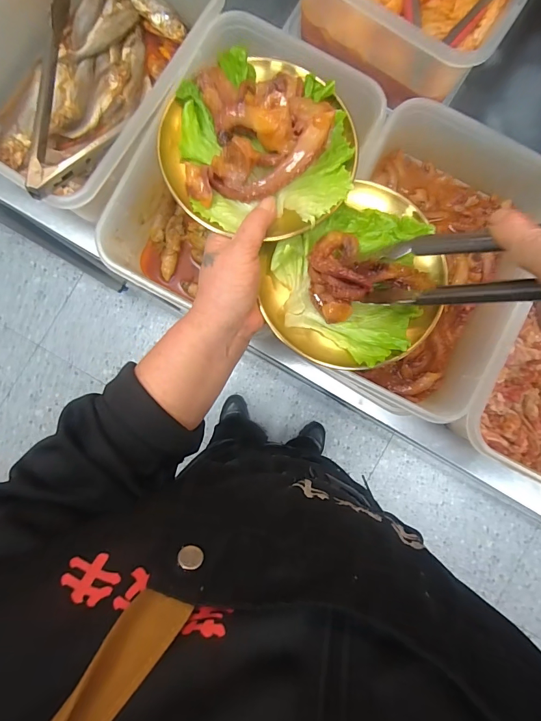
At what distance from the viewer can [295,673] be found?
0.164 metres

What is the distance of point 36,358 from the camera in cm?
125.5

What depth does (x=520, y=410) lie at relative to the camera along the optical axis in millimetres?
437

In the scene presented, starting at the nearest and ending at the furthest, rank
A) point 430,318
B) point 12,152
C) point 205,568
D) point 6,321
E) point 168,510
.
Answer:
point 205,568
point 168,510
point 430,318
point 12,152
point 6,321

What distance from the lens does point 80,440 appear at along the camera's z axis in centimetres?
27.8

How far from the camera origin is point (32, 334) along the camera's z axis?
125.6cm

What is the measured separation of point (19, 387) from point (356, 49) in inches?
51.92

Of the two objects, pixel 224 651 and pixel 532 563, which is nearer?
pixel 224 651

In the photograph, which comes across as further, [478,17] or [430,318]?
[478,17]

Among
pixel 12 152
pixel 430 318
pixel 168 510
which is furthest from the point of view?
pixel 12 152

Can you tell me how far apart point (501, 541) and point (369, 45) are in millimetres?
1493

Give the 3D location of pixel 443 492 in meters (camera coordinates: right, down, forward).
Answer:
(0.605, 0.462, 1.309)

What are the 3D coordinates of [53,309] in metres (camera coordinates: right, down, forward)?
(-0.730, -0.172, 1.262)

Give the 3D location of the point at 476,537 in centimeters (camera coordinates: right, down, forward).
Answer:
(72.1, 62.1, 131.4)

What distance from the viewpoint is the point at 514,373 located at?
1.446 ft

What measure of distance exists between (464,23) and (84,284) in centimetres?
119.1

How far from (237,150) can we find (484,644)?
0.357 metres

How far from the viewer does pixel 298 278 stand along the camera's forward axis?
0.322 m

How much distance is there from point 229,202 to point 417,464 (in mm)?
1230

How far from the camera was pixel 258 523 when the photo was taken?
22.8 cm

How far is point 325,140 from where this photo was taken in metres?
0.300

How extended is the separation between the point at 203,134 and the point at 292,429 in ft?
3.468

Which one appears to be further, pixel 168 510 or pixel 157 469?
pixel 157 469
